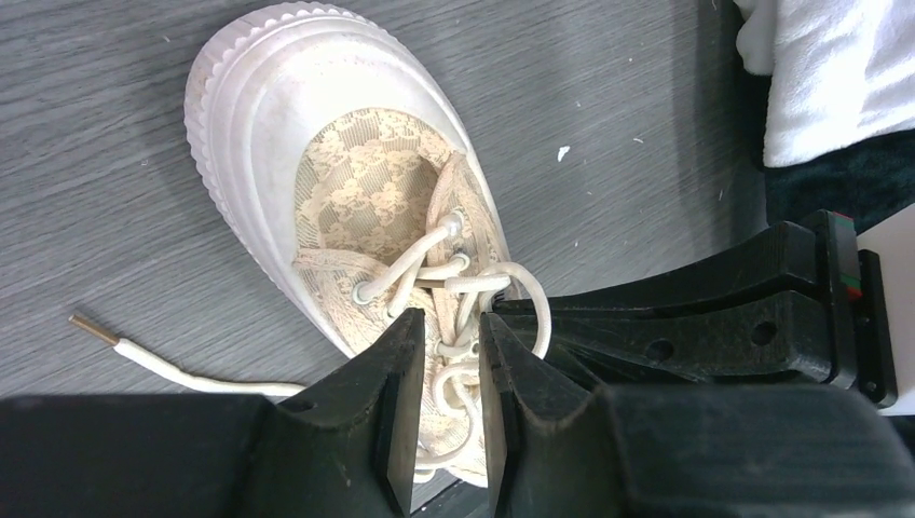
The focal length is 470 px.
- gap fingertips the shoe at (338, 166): 62 mm
